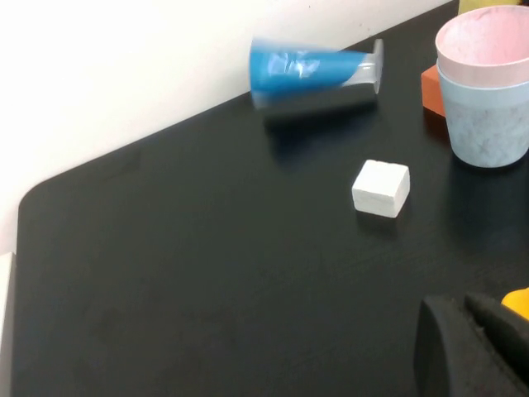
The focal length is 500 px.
> Please work out how wide the white cube at (x=381, y=186) is. [cm]
Roughly 4.5 centimeters.
> Roughly how far is the pink cup at (x=482, y=45) from the white cube at (x=381, y=186) in the actual scene (cm)?
13.1 centimeters
